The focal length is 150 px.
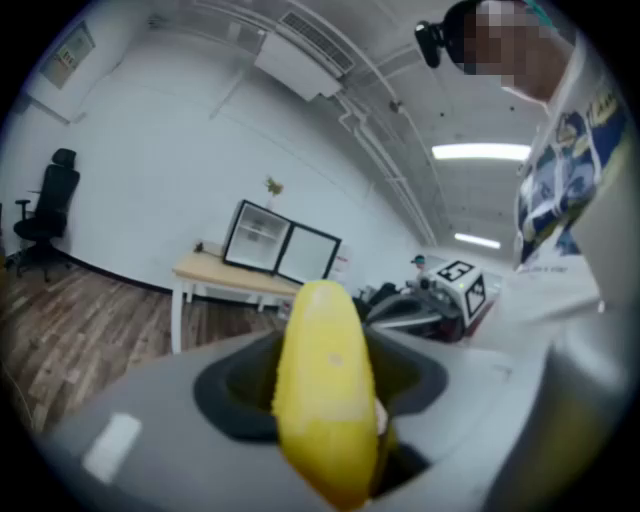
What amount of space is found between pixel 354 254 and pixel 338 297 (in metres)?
2.646

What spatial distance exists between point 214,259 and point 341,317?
45.49 inches

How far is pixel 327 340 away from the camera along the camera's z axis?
9.5cm

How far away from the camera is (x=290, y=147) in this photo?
1.642m

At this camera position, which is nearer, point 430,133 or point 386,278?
point 430,133

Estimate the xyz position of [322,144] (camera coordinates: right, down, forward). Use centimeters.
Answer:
(1.9, -162.7, 188.5)

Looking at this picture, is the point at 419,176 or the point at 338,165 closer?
the point at 338,165

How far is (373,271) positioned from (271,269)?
254.8 cm

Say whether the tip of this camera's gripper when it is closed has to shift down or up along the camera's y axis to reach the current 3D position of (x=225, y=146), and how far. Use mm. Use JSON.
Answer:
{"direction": "up", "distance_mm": 1221}

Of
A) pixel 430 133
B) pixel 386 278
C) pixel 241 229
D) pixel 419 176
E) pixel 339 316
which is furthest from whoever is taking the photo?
pixel 386 278

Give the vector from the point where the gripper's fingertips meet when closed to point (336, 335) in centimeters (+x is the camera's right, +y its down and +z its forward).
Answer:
(0.2, 0.1, -1.4)

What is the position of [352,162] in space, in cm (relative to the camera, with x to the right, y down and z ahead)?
(52.7, -159.2, 227.0)

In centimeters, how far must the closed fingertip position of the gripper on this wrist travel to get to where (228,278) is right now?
86.0

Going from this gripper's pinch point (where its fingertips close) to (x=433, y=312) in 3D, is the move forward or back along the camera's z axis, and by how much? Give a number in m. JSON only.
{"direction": "forward", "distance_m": 0.068}

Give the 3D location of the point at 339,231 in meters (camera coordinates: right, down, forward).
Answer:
(0.293, -0.407, 2.378)

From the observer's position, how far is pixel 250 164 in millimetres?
1433

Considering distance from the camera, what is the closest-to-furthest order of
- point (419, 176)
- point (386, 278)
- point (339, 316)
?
point (339, 316), point (419, 176), point (386, 278)

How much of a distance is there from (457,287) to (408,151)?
10.403 ft

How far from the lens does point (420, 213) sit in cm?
294.3

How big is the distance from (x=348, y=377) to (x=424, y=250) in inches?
212.23

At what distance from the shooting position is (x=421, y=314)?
18.3 centimetres

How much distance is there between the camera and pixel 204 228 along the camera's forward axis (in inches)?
51.70

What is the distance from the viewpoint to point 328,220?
2.216 meters

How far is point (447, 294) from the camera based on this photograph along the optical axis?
18.2 centimetres

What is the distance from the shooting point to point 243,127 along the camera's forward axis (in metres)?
1.264

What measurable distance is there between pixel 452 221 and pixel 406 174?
237.6cm

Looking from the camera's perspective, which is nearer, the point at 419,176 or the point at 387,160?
the point at 387,160
